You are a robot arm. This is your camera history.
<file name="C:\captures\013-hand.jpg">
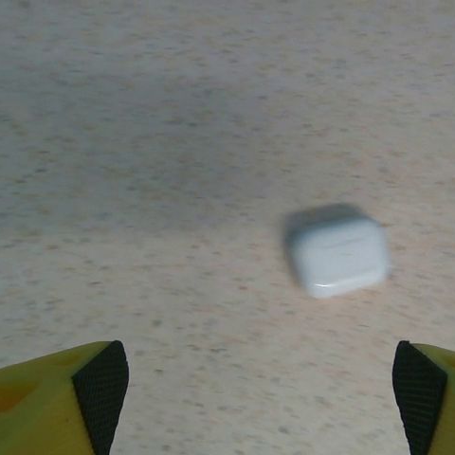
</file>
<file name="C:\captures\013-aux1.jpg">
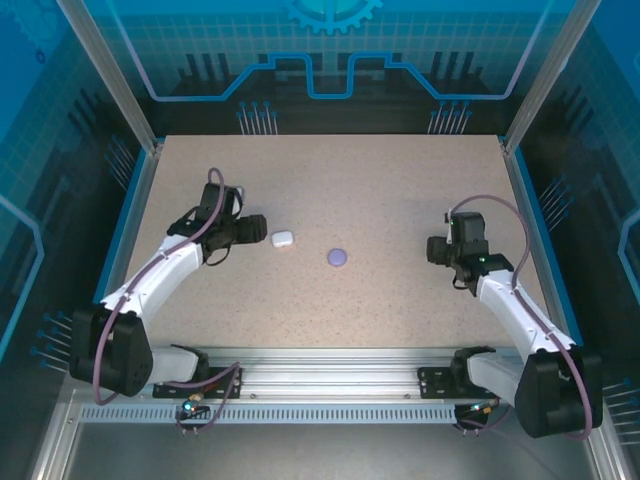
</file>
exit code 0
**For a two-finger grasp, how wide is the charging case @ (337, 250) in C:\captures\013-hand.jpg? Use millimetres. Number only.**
59

